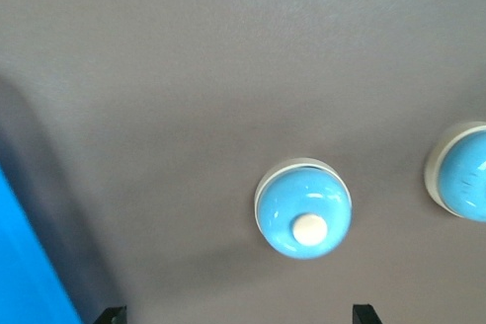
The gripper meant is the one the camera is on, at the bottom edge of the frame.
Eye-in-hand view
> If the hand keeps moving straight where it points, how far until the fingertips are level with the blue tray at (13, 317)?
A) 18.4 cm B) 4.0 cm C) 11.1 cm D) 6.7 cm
C
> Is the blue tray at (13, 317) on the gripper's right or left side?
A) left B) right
A
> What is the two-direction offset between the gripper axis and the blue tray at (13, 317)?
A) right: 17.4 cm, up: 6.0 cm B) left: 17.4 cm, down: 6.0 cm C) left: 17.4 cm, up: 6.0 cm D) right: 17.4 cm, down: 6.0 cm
B
